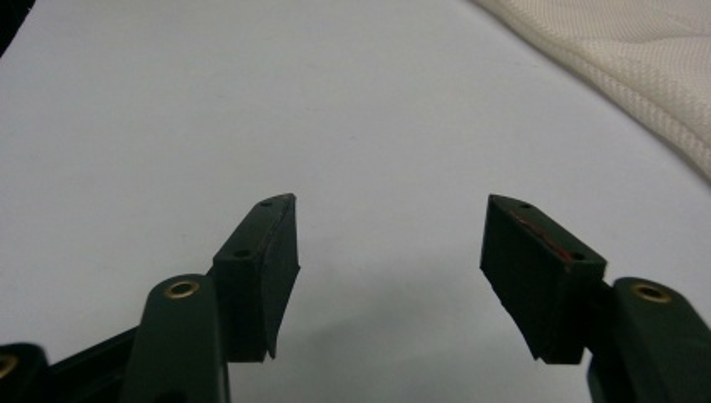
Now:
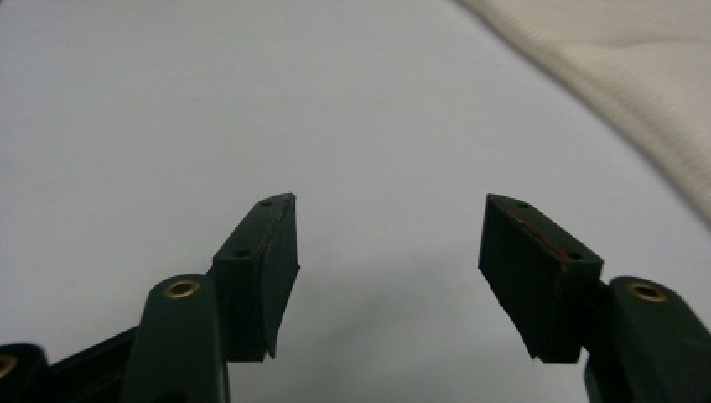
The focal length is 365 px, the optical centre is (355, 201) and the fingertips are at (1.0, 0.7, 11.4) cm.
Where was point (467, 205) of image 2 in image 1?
[473, 204]
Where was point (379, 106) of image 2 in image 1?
[392, 105]
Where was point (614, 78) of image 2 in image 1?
[636, 72]
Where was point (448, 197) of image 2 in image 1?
[461, 194]
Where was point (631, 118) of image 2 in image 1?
[656, 110]
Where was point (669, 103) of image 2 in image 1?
[696, 95]
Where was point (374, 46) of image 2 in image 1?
[388, 46]
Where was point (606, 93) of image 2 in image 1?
[628, 86]
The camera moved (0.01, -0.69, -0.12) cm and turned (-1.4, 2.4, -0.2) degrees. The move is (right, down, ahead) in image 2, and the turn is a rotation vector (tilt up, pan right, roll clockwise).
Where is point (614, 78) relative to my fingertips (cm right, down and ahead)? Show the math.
Same point in image 1: (636, 72)
Lens distortion: small, but the point shifts too little to triangulate reliably
Depth ≈ 24.3 cm
Right of the camera ≈ 17.4 cm
Down from the camera ≈ -8.3 cm
Offset = (right, down, depth) − fingertips = (17.4, -8.3, 24.3) − (1.0, 0.7, 11.4) = (16.4, -9.0, 12.9) cm
Would the fingertips close on that exact spot? no
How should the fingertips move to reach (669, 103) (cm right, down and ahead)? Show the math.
Same point in image 1: (696, 95)
Lens distortion: small
With the camera's turn undone = (696, 95) rotated by (1.4, -2.4, 0.2) degrees = (671, 91)
Parallax in y = 91 − 103 = -12 px
Pixels from centre = 91 − 201 = -110 px
Depth = (focal length × move down − pixels from centre × move ahead) / parallax = (365 × (-0.69) − (-110) × (-0.12)) / (-12) = (-251.85 − 13.2) / (-12) = -265.05 / (-12) = 22.1 cm
Right of the camera ≈ 19.2 cm
Down from the camera ≈ -6.0 cm
Offset = (right, down, depth) − fingertips = (19.2, -6.0, 22.1) − (1.0, 0.7, 11.4) = (18.2, -6.7, 10.7) cm
Would the fingertips close on that exact spot? no
